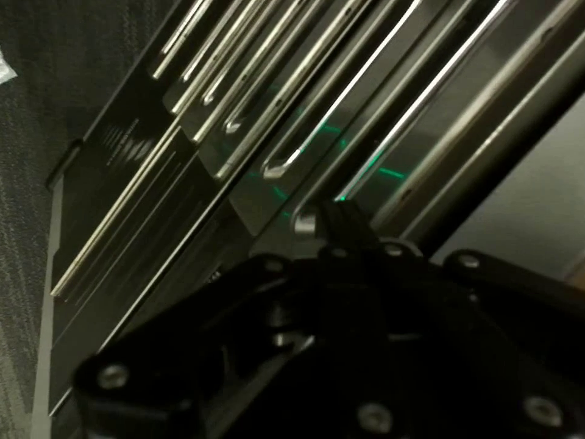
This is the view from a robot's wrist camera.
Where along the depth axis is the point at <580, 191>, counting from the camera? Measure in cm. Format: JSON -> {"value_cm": 13.4}
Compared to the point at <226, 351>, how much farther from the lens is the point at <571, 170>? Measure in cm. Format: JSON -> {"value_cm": 2.8}
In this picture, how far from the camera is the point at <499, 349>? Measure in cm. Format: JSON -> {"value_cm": 8.0}
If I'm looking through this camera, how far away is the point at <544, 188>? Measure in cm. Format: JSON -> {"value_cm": 13.9}
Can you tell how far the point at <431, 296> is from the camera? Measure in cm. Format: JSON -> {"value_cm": 10.0}
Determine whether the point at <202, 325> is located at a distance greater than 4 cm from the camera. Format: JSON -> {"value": true}
